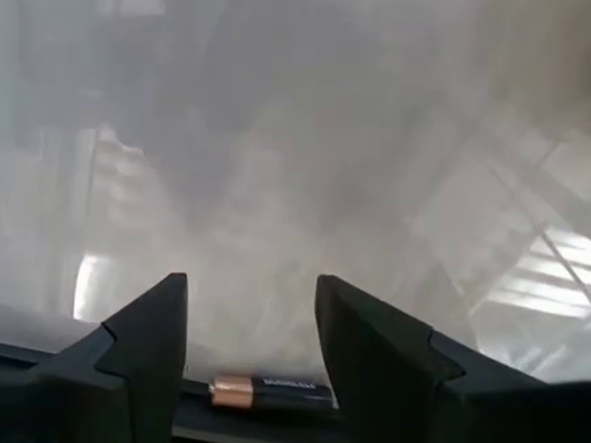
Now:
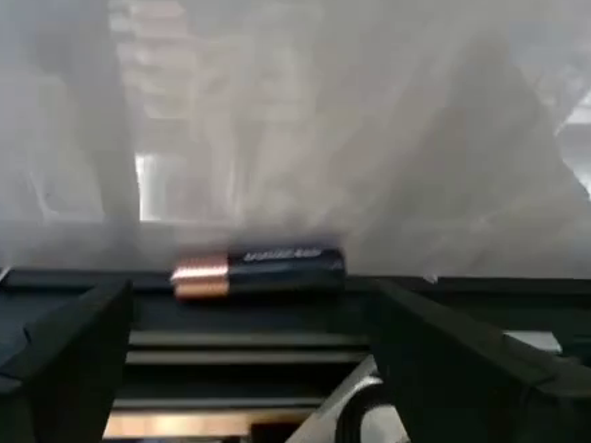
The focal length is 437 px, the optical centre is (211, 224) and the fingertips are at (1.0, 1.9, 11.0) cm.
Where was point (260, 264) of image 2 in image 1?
[277, 388]
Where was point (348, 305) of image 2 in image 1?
[330, 429]
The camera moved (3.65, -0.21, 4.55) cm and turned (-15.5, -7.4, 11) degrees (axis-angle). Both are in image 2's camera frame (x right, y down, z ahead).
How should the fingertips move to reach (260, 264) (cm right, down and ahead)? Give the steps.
In image 1: (277, 388)
Lens distortion: small
With the camera's turn undone = (277, 388) rotated by (15.5, 7.4, -11) degrees = (349, 246)
Parallax in x = 349 − 260 = 89 px
Pixels from centre = 349 − 211 = 138 px
Depth = (focal length × move right − pixels from centre × move ahead) / parallax = (437 × 3.65 − 138 × 4.55) / 89 = (1595.05 − 627.9) / 89 = 967.15 / 89 = 10.9 cm
Right of the camera = (x − centre x) × depth / focal length = (260 − 211) × 10.9 / 437 = 1.2 cm
Down from the camera = (y − centre y) × depth / focal length = (264 − 224) × 10.9 / 437 = 1.0 cm
From the fingertips = (right, down, depth) − fingertips = (1.2, 1.0, 10.9) − (1.0, 1.9, 11.0) = (0.2, -0.9, -0.1) cm
Would the fingertips close on that exact spot? yes
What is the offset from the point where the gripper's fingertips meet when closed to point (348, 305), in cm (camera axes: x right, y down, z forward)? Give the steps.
In image 1: (330, 429)
Lens distortion: small
With the camera's turn undone = (330, 429) rotated by (15.5, 7.4, -11) degrees = (407, 275)
Parallax in x = 407 − 348 = 59 px
Pixels from centre = 407 − 211 = 196 px
Depth = (focal length × move right − pixels from centre × move ahead) / parallax = (437 × 3.65 − 196 × 4.55) / 59 = (1595.05 − 891.8) / 59 = 703.25 / 59 = 11.9 cm
Right of the camera = (x − centre x) × depth / focal length = (348 − 211) × 11.9 / 437 = 3.7 cm
Down from the camera = (y − centre y) × depth / focal length = (305 − 224) × 11.9 / 437 = 2.2 cm
From the fingertips = (right, down, depth) − fingertips = (3.7, 2.2, 11.9) − (1.0, 1.9, 11.0) = (2.7, 0.3, 0.9) cm
Would the fingertips close on that exact spot? maybe
